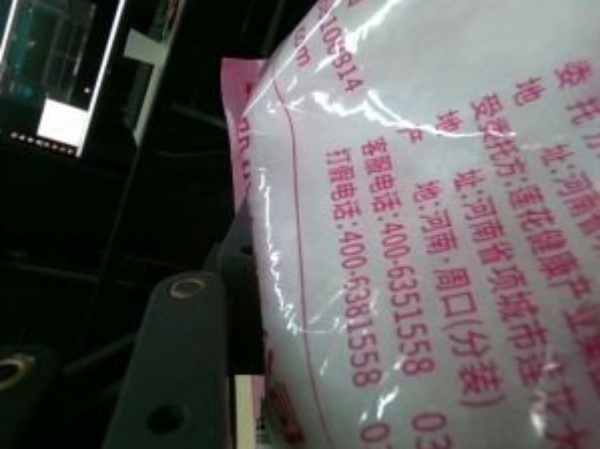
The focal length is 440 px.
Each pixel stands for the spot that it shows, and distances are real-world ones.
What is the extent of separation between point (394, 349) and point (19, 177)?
1.672 meters

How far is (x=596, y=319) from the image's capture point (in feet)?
0.190

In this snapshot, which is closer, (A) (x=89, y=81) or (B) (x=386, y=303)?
(B) (x=386, y=303)

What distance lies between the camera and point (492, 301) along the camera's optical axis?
63 millimetres

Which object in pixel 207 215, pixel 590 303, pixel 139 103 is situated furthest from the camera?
pixel 207 215

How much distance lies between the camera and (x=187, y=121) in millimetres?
1549

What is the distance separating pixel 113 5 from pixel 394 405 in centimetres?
153.8

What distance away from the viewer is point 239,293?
0.287ft

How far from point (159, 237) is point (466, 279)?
185.3 centimetres

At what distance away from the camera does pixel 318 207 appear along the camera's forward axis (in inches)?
3.15

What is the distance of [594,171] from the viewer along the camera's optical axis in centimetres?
6.4

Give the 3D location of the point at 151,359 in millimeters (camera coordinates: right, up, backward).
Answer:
(-20, -19, -62)

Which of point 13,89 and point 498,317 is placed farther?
point 13,89

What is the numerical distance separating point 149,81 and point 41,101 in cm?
37.4

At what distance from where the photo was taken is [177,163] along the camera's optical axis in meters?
1.605

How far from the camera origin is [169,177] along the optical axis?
165.0 centimetres

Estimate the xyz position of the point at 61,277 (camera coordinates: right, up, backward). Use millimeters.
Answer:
(-716, -160, -1362)

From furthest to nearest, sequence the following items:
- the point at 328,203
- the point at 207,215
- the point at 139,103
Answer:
1. the point at 207,215
2. the point at 139,103
3. the point at 328,203

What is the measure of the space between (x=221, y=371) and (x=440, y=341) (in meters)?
0.032

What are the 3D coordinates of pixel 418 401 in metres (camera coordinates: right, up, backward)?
(0.017, -0.025, -0.061)

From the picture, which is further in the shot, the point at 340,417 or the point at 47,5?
the point at 47,5

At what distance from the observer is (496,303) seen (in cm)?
6.3

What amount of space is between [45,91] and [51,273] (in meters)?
0.539
